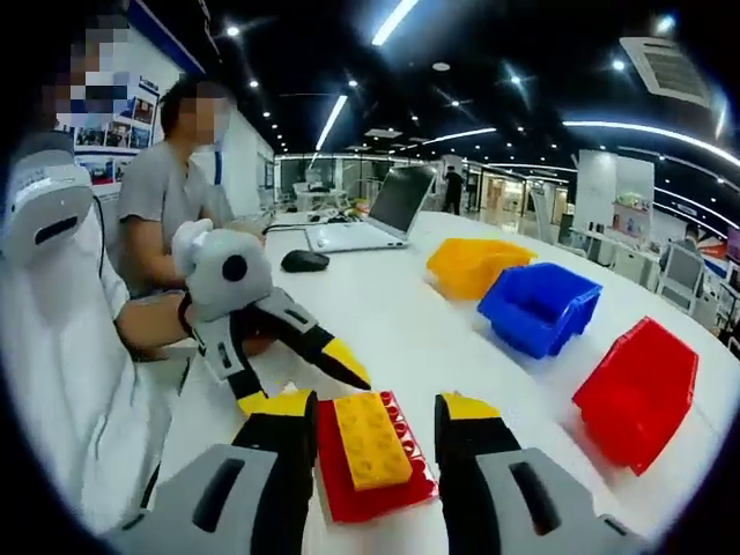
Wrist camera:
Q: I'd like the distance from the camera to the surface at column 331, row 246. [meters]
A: 0.60 meters
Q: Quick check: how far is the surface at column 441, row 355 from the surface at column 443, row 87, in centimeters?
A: 394 centimeters
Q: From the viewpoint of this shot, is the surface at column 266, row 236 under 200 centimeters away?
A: yes
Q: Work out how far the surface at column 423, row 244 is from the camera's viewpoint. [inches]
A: 28 inches
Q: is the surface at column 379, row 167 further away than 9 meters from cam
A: no
